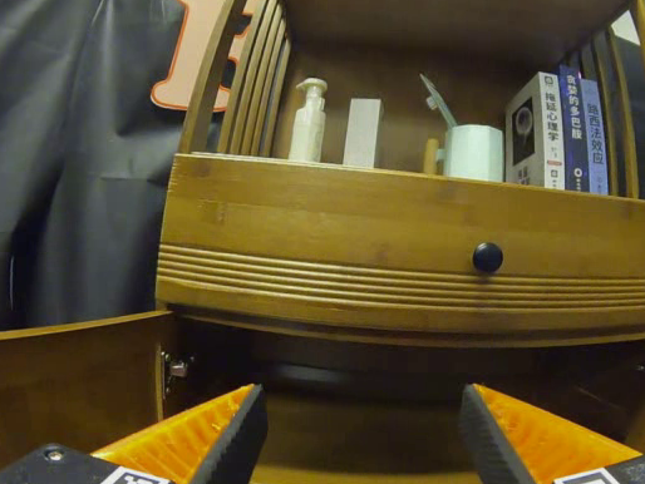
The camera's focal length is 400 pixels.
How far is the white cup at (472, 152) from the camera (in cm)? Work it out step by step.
Physical size ≈ 8.8 cm
Opposite edges: (437, 152), (502, 152)
Apparent size = 502 − 437 = 65 px
Depth = focal length × physical size ÷ apparent size = 400 × 8.8 ÷ 65 = 54.2 cm
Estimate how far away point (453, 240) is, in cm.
32.5
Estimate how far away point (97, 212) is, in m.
0.654
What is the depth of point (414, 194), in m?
0.327
